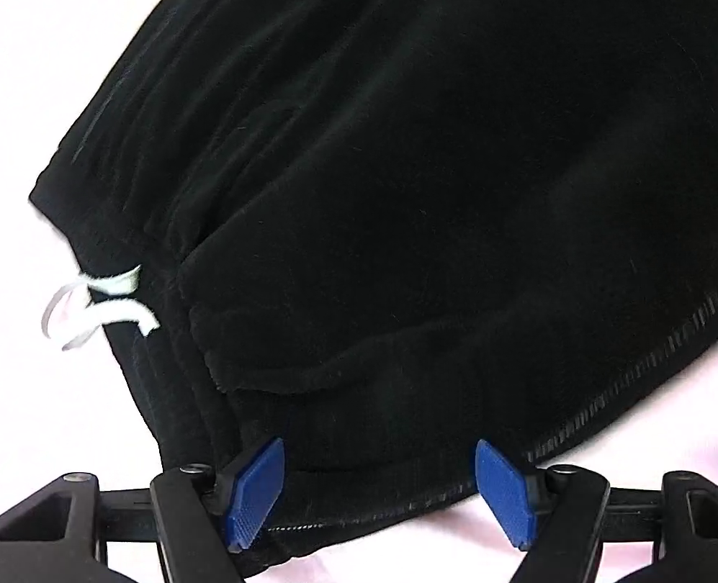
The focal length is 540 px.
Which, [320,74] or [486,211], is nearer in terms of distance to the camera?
[486,211]

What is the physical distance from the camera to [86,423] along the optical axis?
325 mm

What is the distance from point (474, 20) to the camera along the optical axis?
0.208 meters

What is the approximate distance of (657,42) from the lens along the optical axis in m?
0.189

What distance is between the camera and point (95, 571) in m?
0.061

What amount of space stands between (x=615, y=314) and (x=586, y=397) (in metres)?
0.033

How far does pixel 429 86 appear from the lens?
0.214m

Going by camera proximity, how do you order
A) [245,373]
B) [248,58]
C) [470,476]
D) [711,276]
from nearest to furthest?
[711,276]
[470,476]
[245,373]
[248,58]

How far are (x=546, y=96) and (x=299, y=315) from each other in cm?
14.2

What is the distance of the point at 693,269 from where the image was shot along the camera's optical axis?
0.173 m

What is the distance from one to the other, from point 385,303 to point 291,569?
13.5 centimetres

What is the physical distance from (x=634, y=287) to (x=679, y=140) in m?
0.064

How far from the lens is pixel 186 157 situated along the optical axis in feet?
0.993

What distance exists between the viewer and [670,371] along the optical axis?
0.557 ft

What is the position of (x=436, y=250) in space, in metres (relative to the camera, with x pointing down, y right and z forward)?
(-0.017, 0.031, 0.217)

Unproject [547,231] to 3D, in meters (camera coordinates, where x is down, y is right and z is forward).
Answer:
(-0.024, 0.074, 0.200)

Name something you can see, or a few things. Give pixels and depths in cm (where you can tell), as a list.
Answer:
- waistband [204, 413]
- black pants [521, 110]: 20.3 cm
- white drawstring [104, 311]: 32.5 cm

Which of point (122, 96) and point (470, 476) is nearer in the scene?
point (470, 476)
